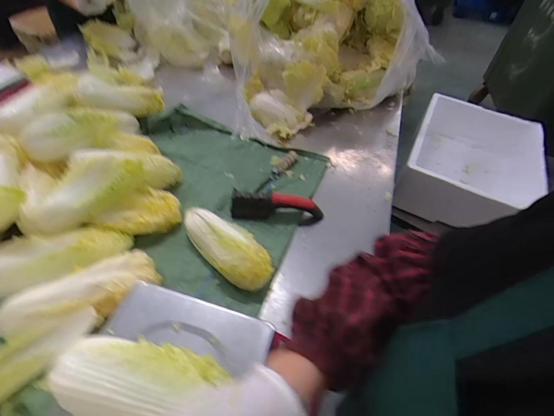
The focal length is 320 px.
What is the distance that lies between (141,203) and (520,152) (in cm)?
139.8

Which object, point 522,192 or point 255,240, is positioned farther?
point 522,192

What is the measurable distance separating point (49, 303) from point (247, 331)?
1.041 feet

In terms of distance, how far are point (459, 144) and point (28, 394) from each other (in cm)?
152.6

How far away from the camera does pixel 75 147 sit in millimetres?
674

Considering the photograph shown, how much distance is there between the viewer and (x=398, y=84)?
1.061 m

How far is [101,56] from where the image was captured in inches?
45.79

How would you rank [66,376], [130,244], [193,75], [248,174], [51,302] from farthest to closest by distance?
[193,75] → [248,174] → [130,244] → [51,302] → [66,376]

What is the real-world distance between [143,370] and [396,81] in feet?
3.492

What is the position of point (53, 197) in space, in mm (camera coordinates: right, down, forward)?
(-421, -20, 600)

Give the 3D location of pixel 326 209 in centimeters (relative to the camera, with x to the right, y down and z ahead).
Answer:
(11.7, 0.3, 75.6)

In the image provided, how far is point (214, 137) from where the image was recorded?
3.002 ft

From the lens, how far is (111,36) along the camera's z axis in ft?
4.203

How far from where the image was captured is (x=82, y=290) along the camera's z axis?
20.08 inches

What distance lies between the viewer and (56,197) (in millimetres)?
600

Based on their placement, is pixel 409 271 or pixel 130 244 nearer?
pixel 409 271

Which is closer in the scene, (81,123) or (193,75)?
(81,123)

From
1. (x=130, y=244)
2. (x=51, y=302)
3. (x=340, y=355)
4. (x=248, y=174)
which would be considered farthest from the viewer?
(x=248, y=174)

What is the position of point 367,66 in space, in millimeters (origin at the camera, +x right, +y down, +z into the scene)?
(302, -470, 1058)

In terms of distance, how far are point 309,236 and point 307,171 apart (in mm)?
205

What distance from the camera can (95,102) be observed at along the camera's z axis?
80.0 cm

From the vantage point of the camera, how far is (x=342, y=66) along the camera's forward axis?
3.358 feet

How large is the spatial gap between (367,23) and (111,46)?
3.117ft
